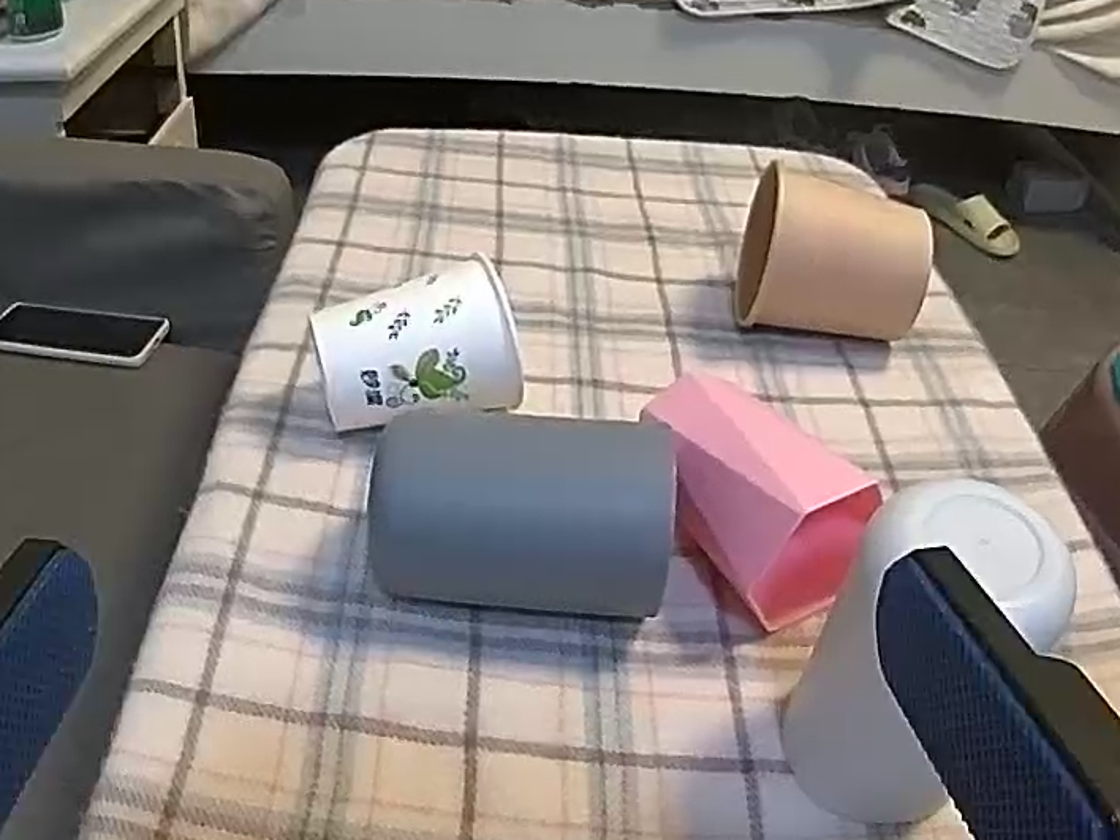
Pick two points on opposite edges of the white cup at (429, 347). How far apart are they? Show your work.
Real size ≈ 8.1 cm
Endpoints: (321, 373), (514, 328)
Size in the image = √((514 − 321)² + (373 − 328)²) = 198 px
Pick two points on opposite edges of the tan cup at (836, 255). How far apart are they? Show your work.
Real size ≈ 7.4 cm
Endpoints: (820, 331), (851, 187)
Size in the image = √((851 − 820)² + (331 − 187)²) = 147 px
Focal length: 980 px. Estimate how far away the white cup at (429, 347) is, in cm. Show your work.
Depth = focal length × real size ÷ size in the image = 980 × 8.1 ÷ 198 = 40.1 cm
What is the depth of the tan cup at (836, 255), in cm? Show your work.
Depth = focal length × real size ÷ size in the image = 980 × 7.4 ÷ 147 = 49.3 cm
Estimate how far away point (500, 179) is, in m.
0.640
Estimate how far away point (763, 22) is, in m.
1.411
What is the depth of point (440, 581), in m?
0.318
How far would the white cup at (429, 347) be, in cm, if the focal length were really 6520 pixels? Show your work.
Depth = focal length × real size ÷ size in the image = 6520 × 8.1 ÷ 198 = 266.7 cm
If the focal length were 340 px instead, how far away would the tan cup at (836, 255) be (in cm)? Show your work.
Depth = focal length × real size ÷ size in the image = 340 × 7.4 ÷ 147 = 17.1 cm
